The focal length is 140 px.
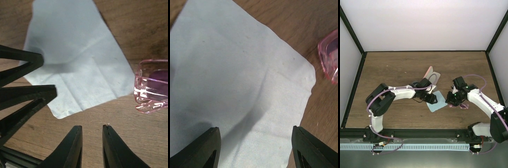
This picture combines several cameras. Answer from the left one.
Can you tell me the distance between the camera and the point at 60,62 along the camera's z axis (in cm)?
16.9

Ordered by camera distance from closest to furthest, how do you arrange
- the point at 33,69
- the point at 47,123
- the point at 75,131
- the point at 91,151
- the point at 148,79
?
the point at 75,131, the point at 148,79, the point at 33,69, the point at 91,151, the point at 47,123

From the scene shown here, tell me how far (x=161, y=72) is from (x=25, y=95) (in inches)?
4.65

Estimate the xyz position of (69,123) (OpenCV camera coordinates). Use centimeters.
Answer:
(-2.1, 5.9, 20.5)

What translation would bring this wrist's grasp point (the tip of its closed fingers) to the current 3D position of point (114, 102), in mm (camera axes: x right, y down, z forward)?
(28, -13, 59)

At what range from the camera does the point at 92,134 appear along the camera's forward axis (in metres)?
0.190

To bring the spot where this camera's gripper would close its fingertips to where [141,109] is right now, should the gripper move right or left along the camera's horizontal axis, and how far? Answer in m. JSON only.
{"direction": "right", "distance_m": 0.054}

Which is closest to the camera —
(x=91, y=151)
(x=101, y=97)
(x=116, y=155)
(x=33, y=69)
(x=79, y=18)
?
(x=116, y=155)

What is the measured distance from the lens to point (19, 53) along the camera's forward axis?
6.16 inches

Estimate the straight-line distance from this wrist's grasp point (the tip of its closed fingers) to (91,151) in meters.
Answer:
0.130

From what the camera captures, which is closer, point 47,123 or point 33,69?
point 33,69

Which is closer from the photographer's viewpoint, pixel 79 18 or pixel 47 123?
pixel 79 18

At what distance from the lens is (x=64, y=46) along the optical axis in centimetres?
15.8

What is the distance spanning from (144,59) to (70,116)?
12.7 centimetres

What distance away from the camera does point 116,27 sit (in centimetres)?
12.3

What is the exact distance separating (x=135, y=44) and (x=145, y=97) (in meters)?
0.049

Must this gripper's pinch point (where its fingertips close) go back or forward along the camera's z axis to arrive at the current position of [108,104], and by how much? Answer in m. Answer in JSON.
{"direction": "forward", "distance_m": 0.064}

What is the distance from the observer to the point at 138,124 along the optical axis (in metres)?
0.149

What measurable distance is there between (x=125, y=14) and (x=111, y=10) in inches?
0.50

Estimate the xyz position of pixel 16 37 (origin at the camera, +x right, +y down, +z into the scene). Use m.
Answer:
(-0.092, -0.064, 0.190)

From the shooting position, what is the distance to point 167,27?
0.343ft

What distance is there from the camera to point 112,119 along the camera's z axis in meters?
0.164

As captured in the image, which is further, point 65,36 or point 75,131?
point 65,36

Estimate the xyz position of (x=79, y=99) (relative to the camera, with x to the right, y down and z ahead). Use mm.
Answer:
(-5, 20, 177)

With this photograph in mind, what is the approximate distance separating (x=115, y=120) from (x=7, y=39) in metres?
0.187

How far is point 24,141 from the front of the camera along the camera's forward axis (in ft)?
0.981

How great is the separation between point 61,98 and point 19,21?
0.372ft
